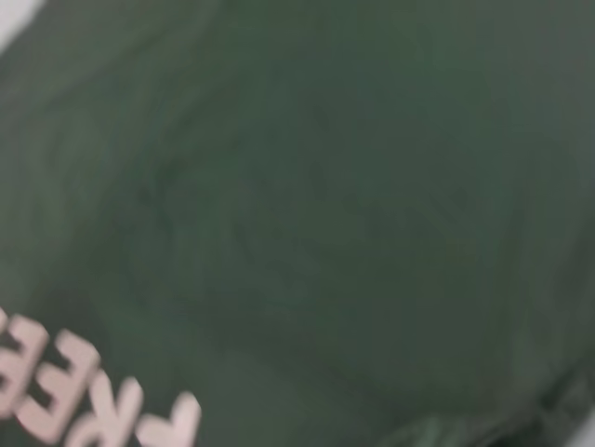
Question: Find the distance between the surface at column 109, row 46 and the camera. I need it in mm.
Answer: ~460 millimeters

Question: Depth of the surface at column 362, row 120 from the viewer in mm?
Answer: ~337 millimeters

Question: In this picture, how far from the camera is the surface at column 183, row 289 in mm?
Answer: ~318 millimeters

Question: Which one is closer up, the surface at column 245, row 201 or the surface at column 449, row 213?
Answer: The surface at column 449, row 213

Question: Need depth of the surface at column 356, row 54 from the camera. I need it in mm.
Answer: ~365 millimeters

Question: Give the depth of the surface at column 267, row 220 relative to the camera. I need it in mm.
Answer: ~322 millimeters

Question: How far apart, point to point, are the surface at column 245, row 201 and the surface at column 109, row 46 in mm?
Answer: ~219 millimeters

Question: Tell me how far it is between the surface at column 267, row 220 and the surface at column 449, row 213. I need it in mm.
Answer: ~101 millimeters

